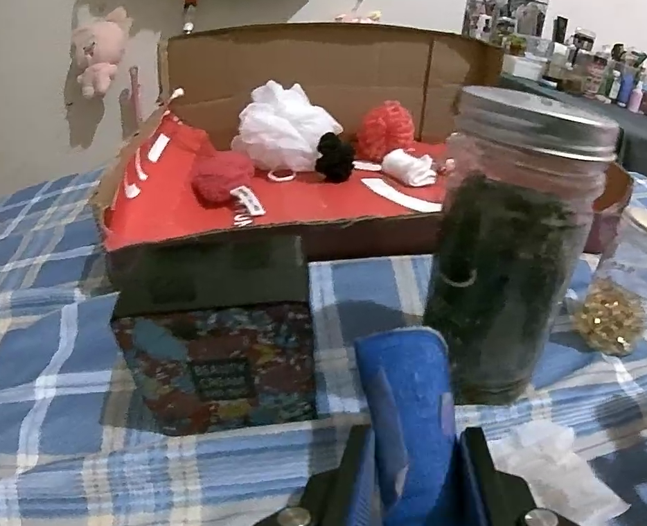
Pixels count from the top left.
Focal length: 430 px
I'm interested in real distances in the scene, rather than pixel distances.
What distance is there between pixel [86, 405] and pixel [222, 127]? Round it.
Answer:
13 in
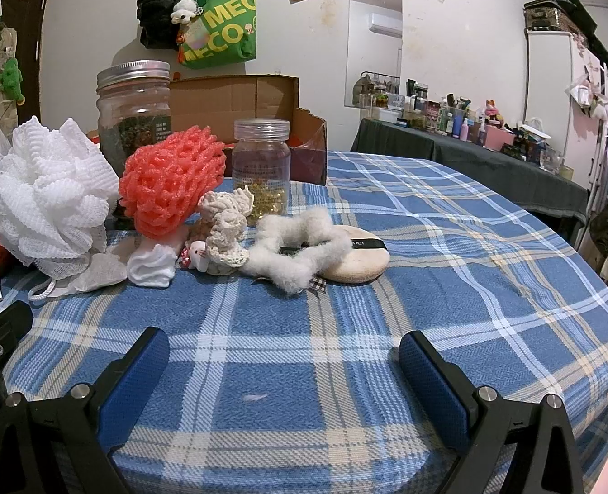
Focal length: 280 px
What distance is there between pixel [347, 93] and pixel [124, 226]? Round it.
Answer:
53 in
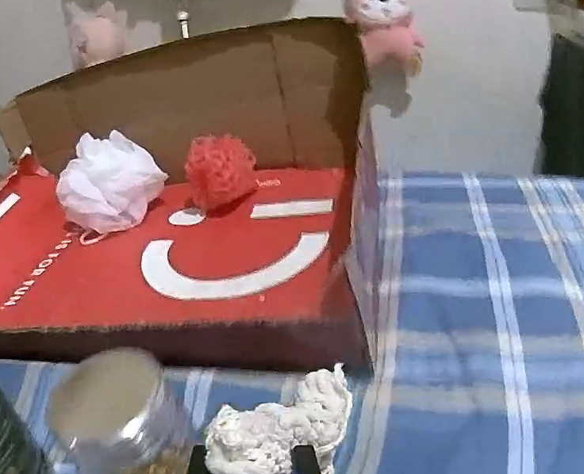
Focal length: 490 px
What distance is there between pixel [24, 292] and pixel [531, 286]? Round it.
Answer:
14 in
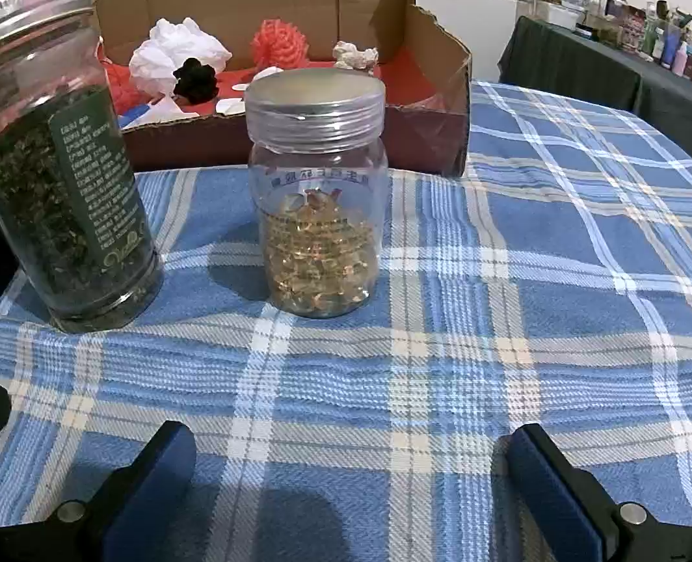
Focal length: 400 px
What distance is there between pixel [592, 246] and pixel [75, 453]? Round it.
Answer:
9 in
